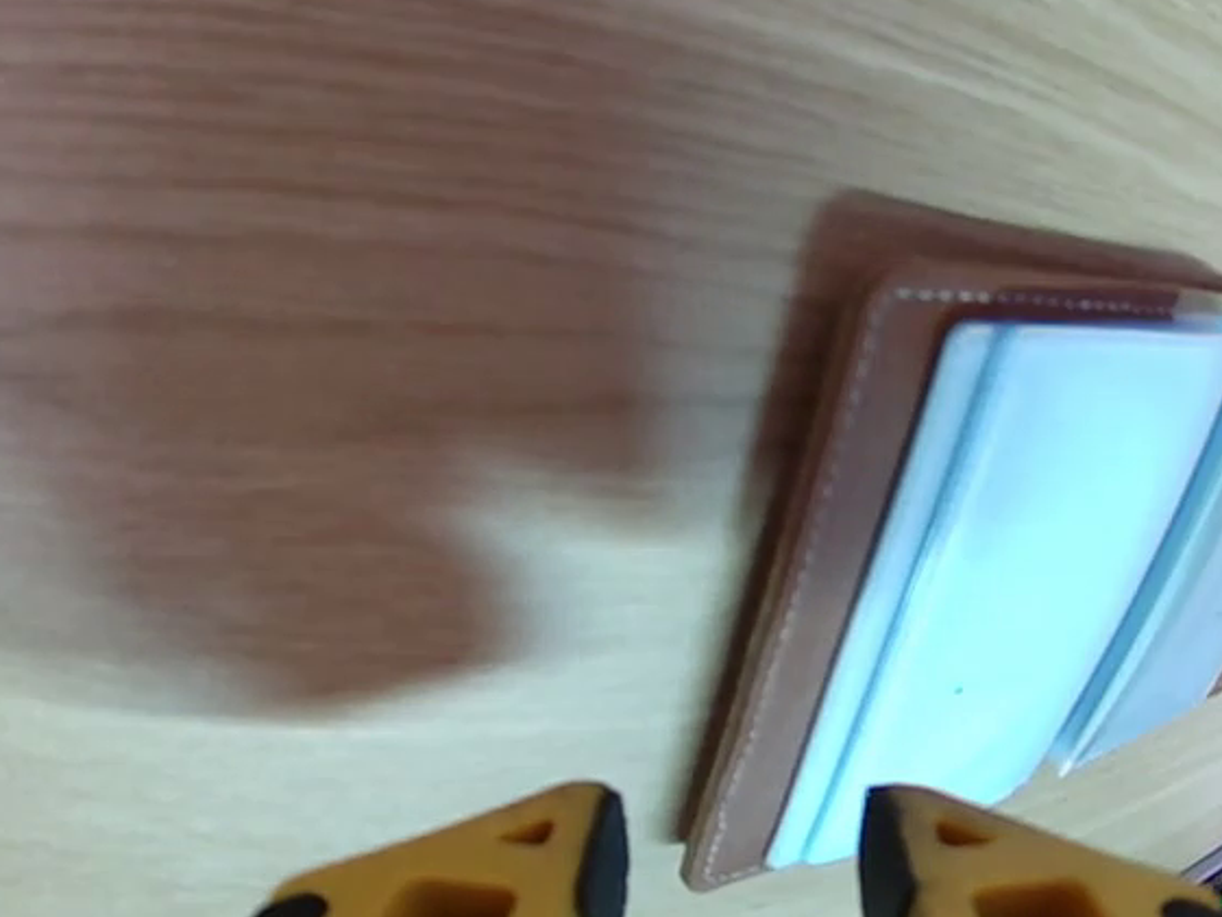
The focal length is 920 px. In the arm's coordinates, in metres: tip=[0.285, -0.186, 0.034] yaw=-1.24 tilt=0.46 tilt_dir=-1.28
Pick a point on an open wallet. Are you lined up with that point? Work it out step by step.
Open wallet: pixel (1068, 563)
Where the gripper would land: (650, 661)
Gap right in the image: about 0.061 m
Gap up in the image: about 0.001 m
Image right, in the arm's axes = (cos(yaw), sin(yaw)) = (cos(-1.24), sin(-1.24)) = (0.325, -0.946)
Image up, in the arm's axes = (-sin(yaw), cos(yaw)) = (0.946, 0.325)
Move = gap right * image right + gap up * image up = 0.061 * (0.325, -0.946) + 0.001 * (0.946, 0.325) = (0.021, -0.057) m
Target = tip + move = (0.285, -0.186) + (0.021, -0.057) = (0.306, -0.243) m
Distance to move = sqrt(0.021^2 + (-0.057)^2) = 0.061 m
Lined up (within 0.02 m)? 0.061 >= 0.02, so no
